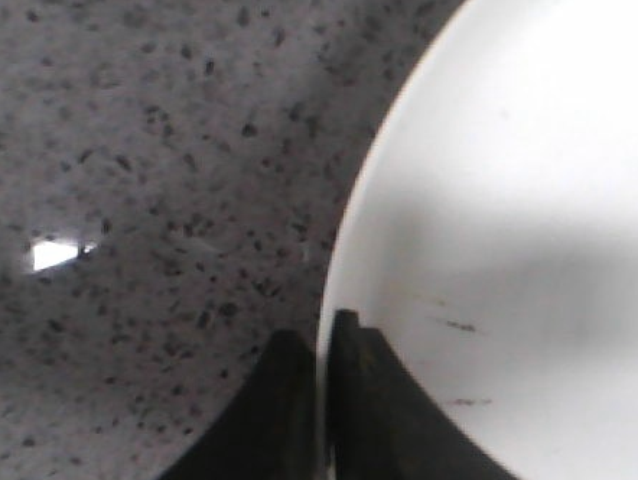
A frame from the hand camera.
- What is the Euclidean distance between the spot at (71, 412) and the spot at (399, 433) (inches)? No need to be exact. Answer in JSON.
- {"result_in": 3}
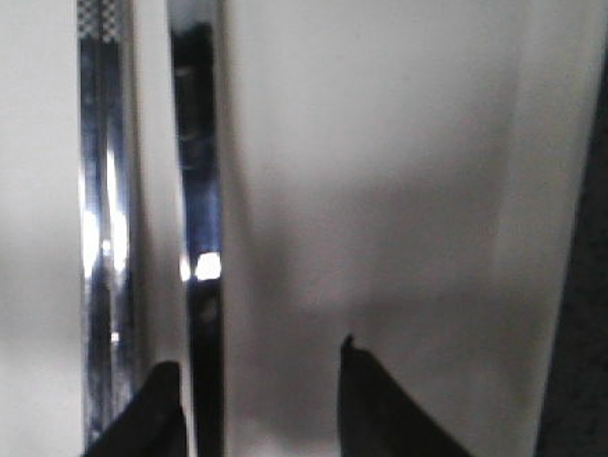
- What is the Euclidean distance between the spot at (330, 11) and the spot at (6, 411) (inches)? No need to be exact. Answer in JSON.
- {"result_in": 4}
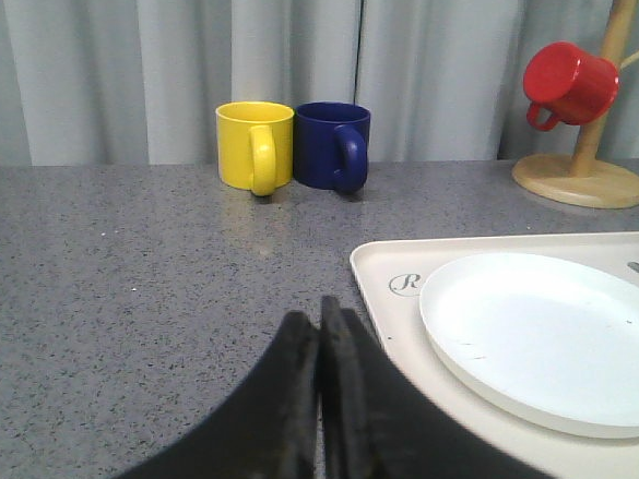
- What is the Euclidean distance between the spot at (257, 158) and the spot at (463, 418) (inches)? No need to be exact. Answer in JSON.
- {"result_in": 13}
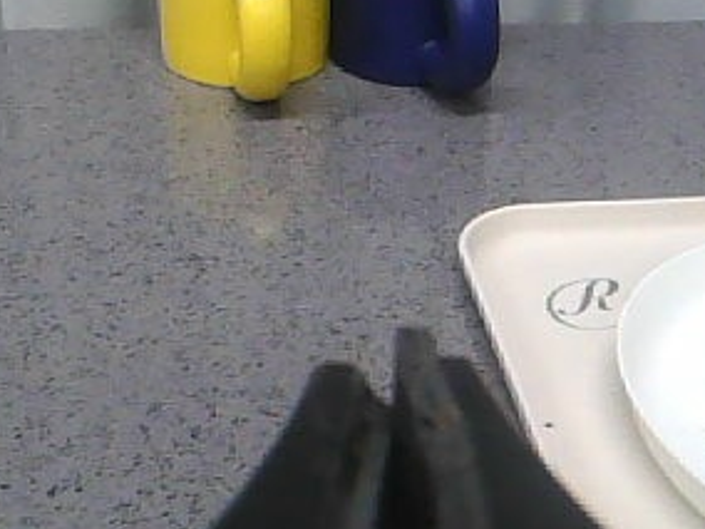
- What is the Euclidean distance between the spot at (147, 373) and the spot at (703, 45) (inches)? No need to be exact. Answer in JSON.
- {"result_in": 16}
